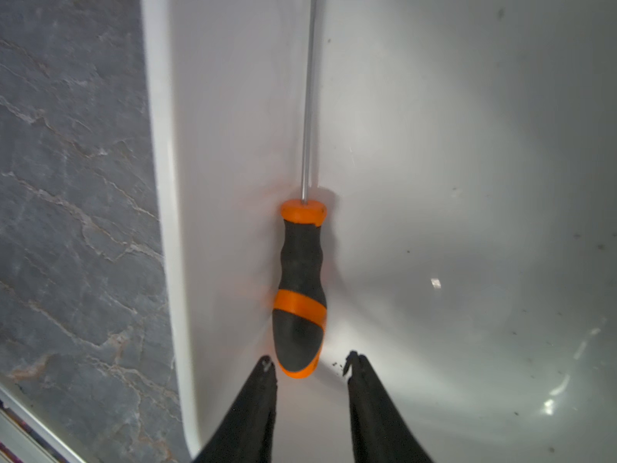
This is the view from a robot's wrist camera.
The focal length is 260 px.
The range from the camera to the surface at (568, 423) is 12.9 centimeters.
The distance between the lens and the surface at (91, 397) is 17.6 centimeters.
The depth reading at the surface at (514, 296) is 12.4 centimeters.
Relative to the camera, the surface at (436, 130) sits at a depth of 11.8 centimeters.
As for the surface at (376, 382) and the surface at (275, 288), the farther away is the surface at (275, 288).
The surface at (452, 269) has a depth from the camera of 12.6 centimeters.
